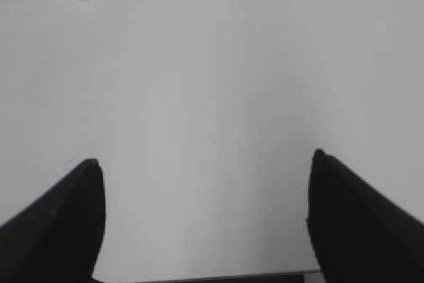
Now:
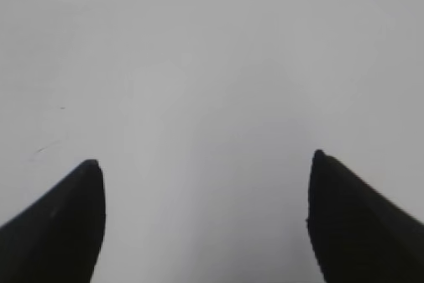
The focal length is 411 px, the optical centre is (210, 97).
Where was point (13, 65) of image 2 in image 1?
[37, 81]
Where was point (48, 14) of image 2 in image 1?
[64, 30]
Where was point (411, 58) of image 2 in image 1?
[398, 62]
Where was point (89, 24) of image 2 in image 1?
[102, 39]
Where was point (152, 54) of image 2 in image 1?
[160, 66]
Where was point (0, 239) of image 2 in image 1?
on the gripper
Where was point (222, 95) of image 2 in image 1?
[225, 103]
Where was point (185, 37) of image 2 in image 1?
[189, 48]
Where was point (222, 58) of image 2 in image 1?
[225, 68]
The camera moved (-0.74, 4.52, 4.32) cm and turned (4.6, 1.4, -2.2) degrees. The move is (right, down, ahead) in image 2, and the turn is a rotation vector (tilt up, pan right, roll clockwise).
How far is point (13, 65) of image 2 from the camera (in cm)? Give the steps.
Match in image 1: (37, 81)
Lens distortion: small
Without the rotation = (37, 81) rotated by (-4.6, -1.4, 2.2) degrees = (25, 107)
Disparity in y = 107 - 65 = 42 px
Pixels from centre = 107 - 97 = 10 px
Depth = (focal length · move down - pixels from centre · move ahead) / disparity = (411 · 4.52 - 10 · 4.32) / 42 = (1857.72 - 43.2) / 42 = 1814.52 / 42 = 43.2 cm
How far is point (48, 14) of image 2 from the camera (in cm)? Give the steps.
Match in image 1: (64, 30)
Lens distortion: small
Without the rotation = (64, 30) rotated by (-4.6, -1.4, 2.2) degrees = (56, 57)
Disparity in y = 57 - 14 = 43 px
Pixels from centre = 57 - 97 = -40 px
Depth = (focal length · move down - pixels from centre · move ahead) / disparity = (411 · 4.52 - (-40) · 4.32) / 43 = (1857.72 - (-172.8)) / 43 = 2030.52 / 43 = 47.2 cm
